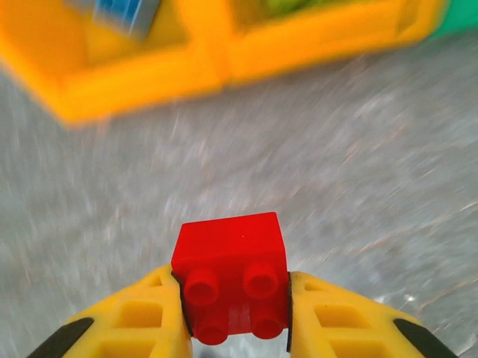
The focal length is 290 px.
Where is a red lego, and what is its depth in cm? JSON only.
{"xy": [231, 272], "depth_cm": 8.2}
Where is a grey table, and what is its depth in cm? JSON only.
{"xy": [358, 171], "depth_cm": 20.4}
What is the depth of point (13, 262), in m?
0.257
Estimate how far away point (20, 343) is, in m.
0.261
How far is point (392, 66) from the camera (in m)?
0.196
